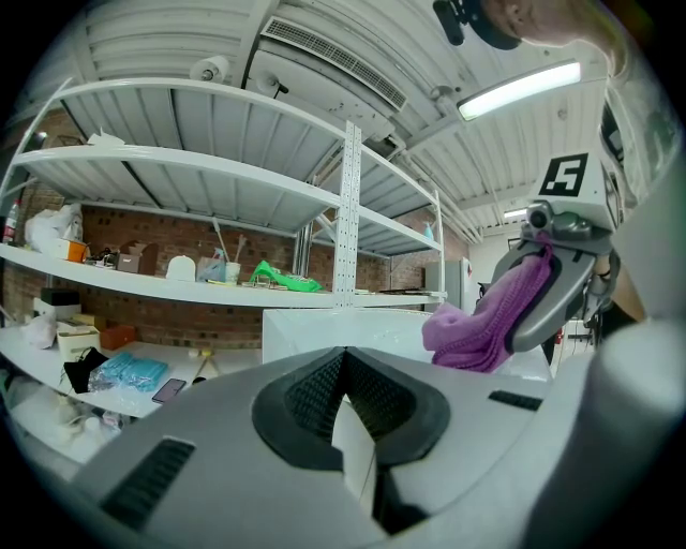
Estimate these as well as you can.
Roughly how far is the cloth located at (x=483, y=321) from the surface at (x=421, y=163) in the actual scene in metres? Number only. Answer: 2.70
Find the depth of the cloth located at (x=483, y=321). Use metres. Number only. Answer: 0.09
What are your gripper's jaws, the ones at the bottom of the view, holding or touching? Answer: They look closed together, and I can't see any object clearly held between them.
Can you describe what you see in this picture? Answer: I see a fisheye view of a room with a brick wall and white metal shelves holding assorted items, with my gripper jaws in the foreground and another gripper with a purple cloth on the right.
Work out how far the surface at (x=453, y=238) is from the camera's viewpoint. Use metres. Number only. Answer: 3.31
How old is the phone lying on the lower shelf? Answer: I can't tell the phone's age from this photo.
